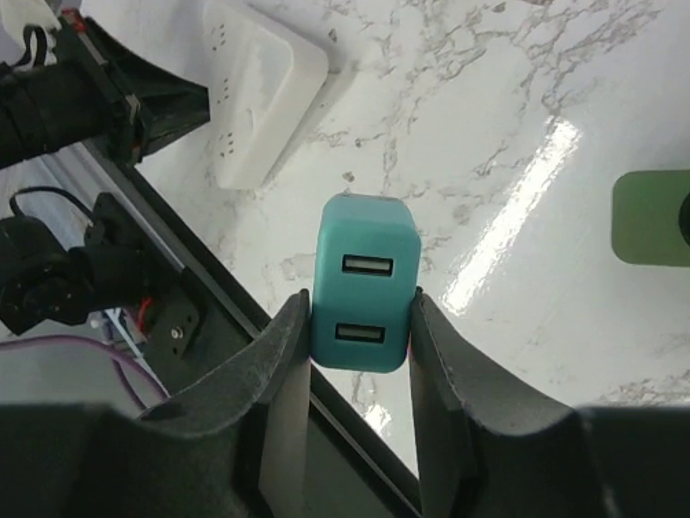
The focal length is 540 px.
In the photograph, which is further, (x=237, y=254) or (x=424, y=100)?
(x=237, y=254)

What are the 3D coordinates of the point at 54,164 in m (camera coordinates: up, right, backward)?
(0.113, -0.344, -0.643)

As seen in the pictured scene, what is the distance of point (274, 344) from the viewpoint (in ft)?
0.35

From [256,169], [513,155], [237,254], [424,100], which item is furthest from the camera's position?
[237,254]

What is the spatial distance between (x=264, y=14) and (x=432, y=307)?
0.37 m

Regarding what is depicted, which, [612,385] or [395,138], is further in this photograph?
[395,138]

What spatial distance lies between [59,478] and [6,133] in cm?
38.9

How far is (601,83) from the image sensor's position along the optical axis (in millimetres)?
281

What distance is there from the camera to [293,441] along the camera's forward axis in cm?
9.4

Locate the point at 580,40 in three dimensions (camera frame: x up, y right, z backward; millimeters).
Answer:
(121, 131, -285)

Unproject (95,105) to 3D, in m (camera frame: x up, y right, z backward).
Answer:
(0.111, -0.179, -0.386)

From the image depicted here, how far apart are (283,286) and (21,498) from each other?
405 mm

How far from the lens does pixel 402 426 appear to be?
0.38 meters

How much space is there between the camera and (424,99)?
347mm

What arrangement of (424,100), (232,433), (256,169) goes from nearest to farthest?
(232,433)
(424,100)
(256,169)

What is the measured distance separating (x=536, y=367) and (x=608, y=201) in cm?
10.5

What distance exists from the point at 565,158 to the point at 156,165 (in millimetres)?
387

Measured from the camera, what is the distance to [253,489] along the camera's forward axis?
0.07 meters

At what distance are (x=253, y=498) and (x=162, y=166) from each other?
49.9 cm

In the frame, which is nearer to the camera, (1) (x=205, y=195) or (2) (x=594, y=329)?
(2) (x=594, y=329)

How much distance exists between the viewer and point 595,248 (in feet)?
0.96

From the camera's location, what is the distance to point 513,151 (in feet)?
1.03

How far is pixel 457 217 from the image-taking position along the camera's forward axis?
340 millimetres
